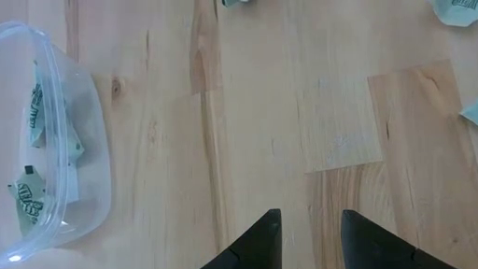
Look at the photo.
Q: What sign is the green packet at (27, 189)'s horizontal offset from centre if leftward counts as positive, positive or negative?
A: positive
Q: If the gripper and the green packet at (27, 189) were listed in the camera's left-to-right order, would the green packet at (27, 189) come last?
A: no
